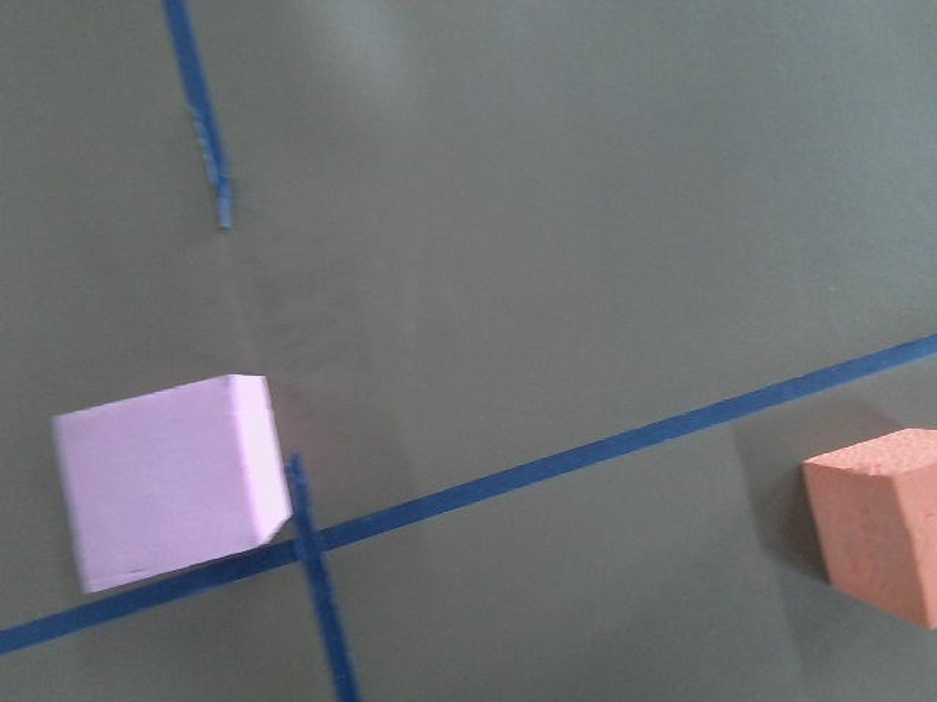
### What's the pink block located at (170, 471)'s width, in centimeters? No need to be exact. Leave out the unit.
8

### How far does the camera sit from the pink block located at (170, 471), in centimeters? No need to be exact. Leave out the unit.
24

